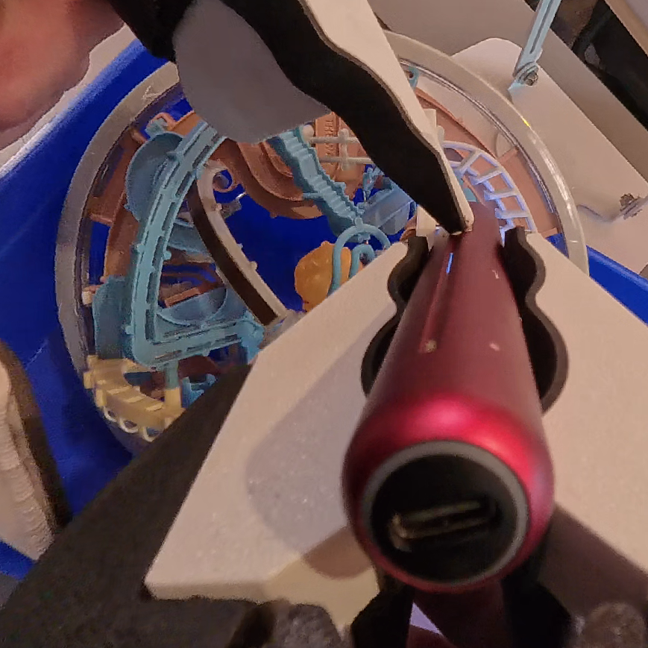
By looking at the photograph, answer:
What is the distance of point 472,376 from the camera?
0.06 meters

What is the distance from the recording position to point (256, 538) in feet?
0.23

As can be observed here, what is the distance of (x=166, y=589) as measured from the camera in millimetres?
69

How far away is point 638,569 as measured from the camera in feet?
0.19

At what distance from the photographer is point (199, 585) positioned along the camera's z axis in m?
0.07

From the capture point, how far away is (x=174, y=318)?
0.20 m

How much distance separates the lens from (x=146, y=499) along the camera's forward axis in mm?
79
